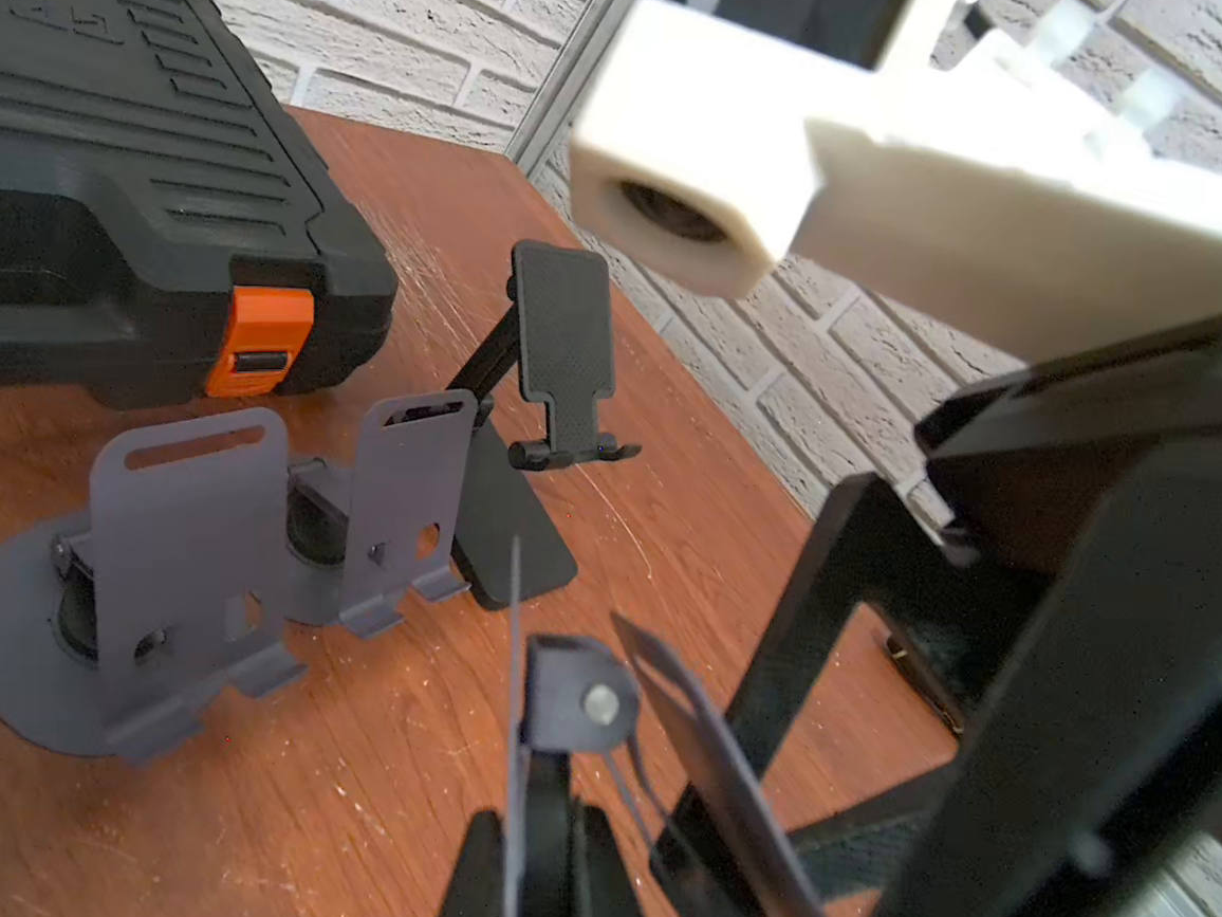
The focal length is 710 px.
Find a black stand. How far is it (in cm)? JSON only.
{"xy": [554, 334], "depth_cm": 32.6}
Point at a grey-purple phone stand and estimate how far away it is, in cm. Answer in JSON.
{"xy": [173, 546], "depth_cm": 19.8}
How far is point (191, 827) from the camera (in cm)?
21.9
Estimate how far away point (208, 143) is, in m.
0.314
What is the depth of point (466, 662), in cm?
31.4
